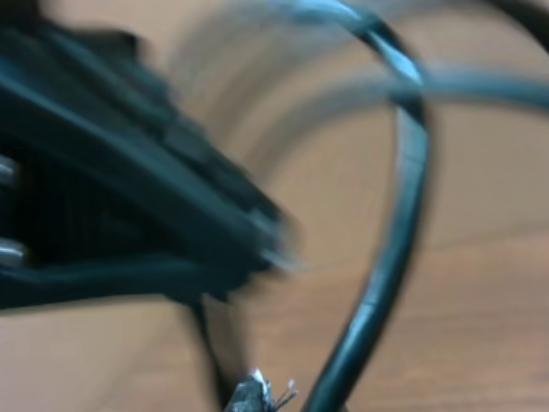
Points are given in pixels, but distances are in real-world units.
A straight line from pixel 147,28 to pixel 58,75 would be 845 mm long.
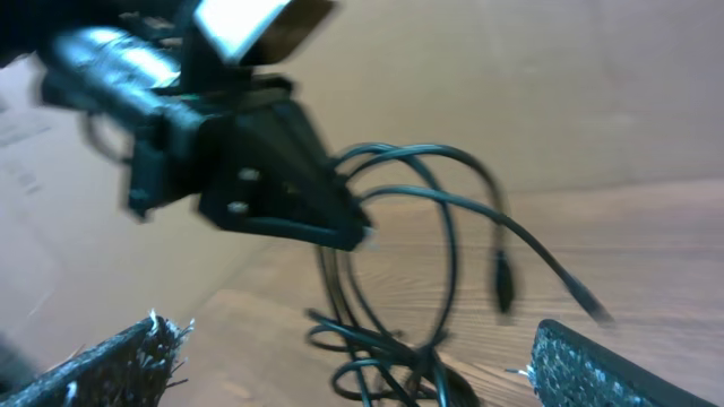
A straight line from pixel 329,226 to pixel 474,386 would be 327 mm long.
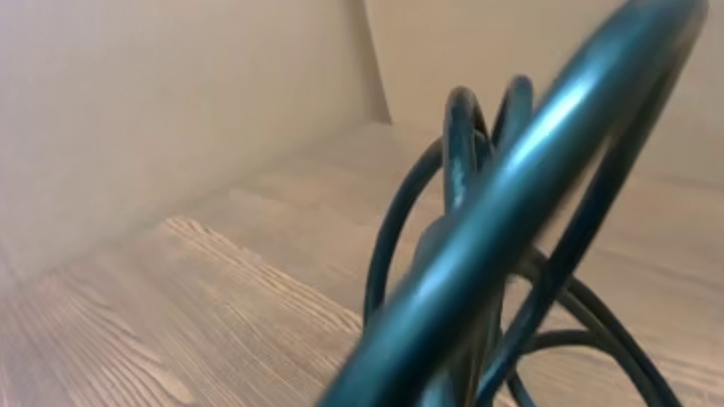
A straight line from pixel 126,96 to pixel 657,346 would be 767 mm long.
